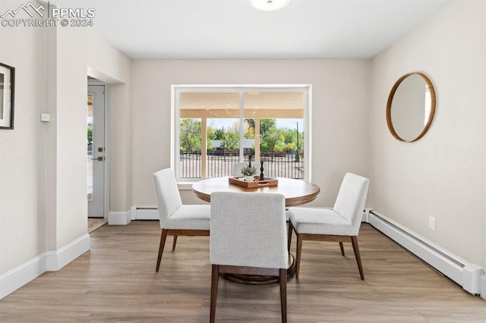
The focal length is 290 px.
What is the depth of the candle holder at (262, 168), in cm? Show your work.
Edge pixels: (262, 160), (262, 180)
Real size ≈ 20.2 cm
Apparent size = 180 − 160 = 20 px
Distance = focal length × real size / apparent size = 290 × 20.2 / 20 = 292.9 cm
